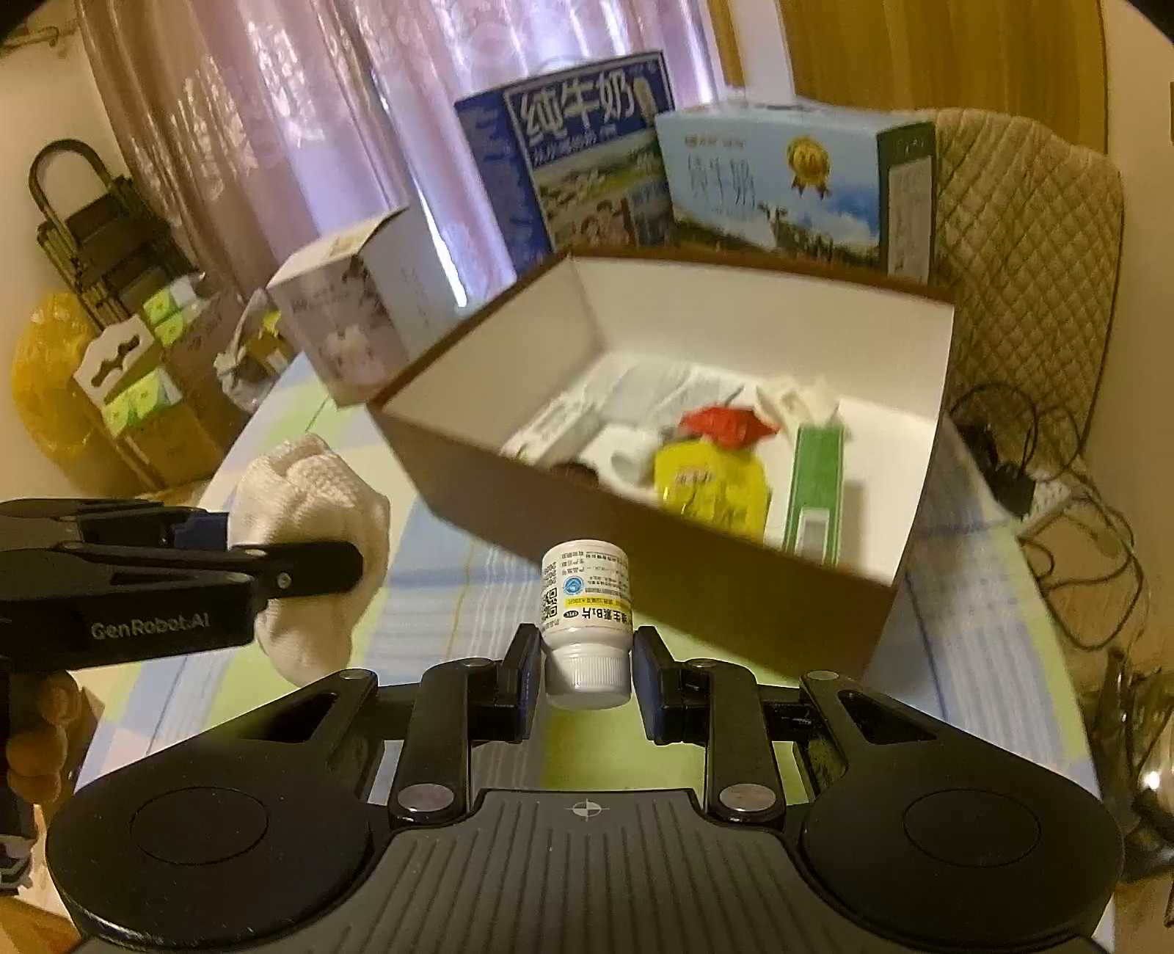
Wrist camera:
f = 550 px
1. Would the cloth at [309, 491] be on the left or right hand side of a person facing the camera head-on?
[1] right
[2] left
[1]
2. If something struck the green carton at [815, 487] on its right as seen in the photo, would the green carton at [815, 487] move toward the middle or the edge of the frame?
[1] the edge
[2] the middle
[2]
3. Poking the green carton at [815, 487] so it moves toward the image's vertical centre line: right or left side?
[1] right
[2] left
[1]
